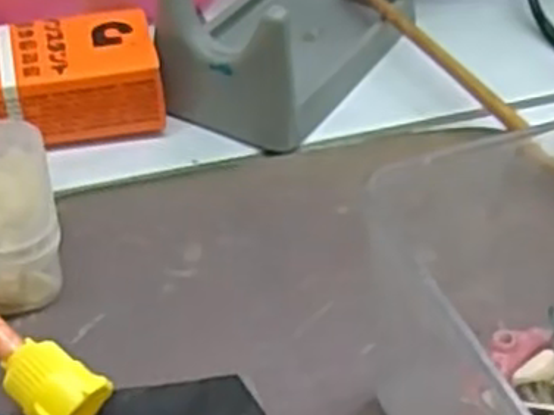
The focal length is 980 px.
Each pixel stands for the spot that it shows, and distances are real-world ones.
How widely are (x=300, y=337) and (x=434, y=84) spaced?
0.122 metres

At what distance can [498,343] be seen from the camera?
0.224m

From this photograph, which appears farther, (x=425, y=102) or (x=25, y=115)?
(x=425, y=102)

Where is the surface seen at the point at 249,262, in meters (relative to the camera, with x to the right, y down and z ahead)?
(-0.007, 0.015, 0.262)

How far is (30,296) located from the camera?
9.68 inches

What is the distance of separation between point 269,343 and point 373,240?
0.046 m

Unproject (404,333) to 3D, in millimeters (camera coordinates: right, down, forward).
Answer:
(32, 31, 240)

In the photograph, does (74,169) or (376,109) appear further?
(376,109)

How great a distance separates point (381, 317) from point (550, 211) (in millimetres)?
61

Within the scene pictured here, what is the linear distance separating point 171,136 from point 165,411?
0.109m

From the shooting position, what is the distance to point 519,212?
27.0cm

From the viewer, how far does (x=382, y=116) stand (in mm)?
316

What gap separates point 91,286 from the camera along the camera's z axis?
0.253 m

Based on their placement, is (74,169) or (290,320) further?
(74,169)

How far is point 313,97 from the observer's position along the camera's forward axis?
32.4 cm

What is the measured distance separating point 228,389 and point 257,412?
0.010m

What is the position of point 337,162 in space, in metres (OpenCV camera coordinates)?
(0.018, -0.013, 0.297)

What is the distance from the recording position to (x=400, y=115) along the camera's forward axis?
12.40 inches

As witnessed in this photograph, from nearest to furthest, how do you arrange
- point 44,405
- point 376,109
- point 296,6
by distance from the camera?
point 44,405, point 376,109, point 296,6

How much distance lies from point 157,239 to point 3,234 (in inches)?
1.60

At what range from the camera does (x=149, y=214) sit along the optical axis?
0.908ft

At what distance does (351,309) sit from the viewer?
247mm

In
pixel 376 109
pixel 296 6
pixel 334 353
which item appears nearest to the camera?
pixel 334 353
